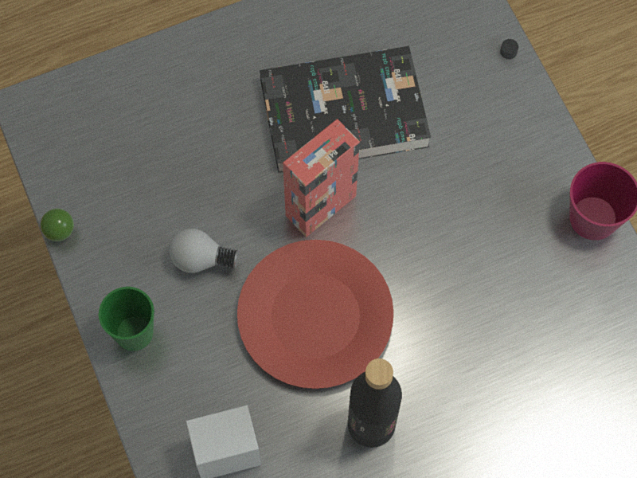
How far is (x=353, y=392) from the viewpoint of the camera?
1578 millimetres

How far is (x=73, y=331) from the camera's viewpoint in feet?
8.56

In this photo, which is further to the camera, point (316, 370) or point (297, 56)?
point (297, 56)

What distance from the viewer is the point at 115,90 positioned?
1.89 m

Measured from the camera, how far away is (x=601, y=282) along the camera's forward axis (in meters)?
1.78

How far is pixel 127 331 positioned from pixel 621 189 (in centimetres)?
66.1

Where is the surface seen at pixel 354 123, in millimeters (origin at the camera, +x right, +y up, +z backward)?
(48, 154, -1835)

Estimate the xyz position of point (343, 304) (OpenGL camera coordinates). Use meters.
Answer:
(0.032, -0.084, -1.769)

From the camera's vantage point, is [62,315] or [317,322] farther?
[62,315]

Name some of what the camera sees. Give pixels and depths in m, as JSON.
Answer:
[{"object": "book", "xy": [350, 96], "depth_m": 1.850}, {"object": "bulb", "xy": [200, 252], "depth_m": 1.744}]

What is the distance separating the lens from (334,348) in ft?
5.73

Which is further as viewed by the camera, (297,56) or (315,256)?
(297,56)

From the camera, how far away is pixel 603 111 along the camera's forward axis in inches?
109.63

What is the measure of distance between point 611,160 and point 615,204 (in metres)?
0.96

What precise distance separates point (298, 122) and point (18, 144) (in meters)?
0.38

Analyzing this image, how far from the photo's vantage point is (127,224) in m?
1.81

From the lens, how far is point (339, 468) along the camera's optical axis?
1.70m

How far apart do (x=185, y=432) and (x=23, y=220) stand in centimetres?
110.2
